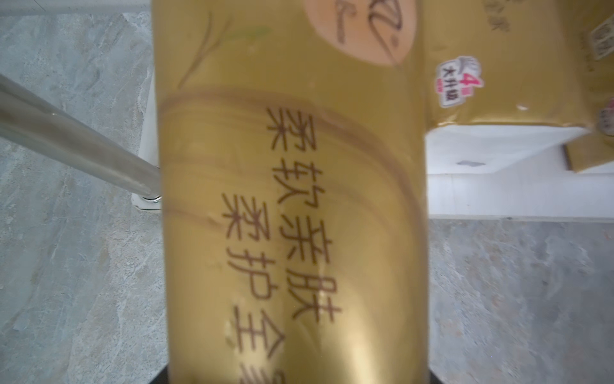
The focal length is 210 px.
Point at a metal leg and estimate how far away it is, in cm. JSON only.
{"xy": [80, 154], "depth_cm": 11.1}
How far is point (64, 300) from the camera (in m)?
0.22
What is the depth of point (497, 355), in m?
0.20
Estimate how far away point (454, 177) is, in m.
0.17
